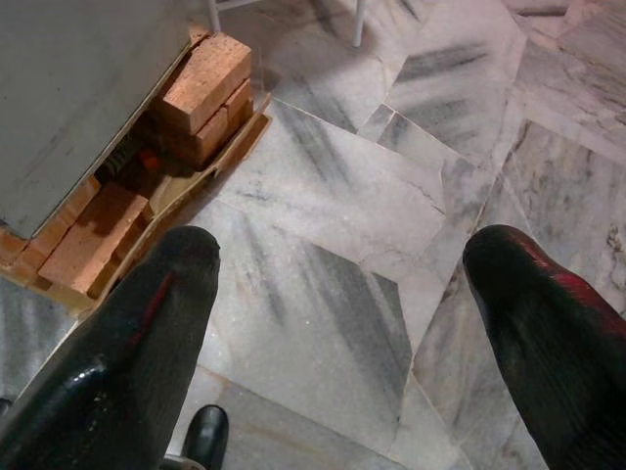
Depth reading at point x=86, y=305, in centimeters? Round it.
Around 66 centimeters.
Depth reading at point x=347, y=424, in centimeters? Round it.
The camera is 69 centimeters from point x=347, y=424.
Give the depth of point x=191, y=73 relative to the camera. (Unit: centimeters) Round it.
Looks like 69 centimeters.
please estimate depth for point x=58, y=142
(Unit: centimeters) Round it.
Looks like 48 centimeters.
